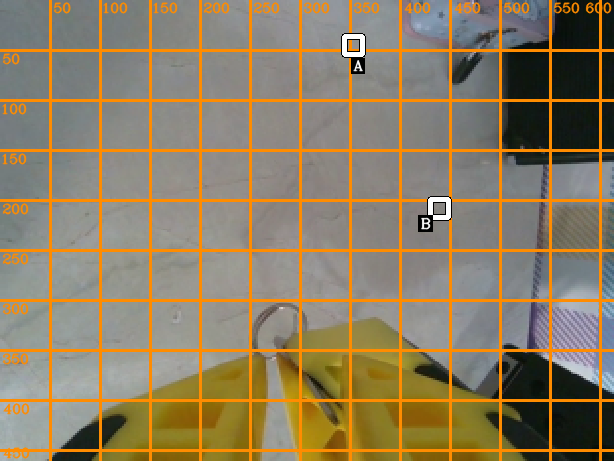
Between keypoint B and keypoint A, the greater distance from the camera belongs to keypoint B.
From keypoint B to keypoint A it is twenty-one centimetres.
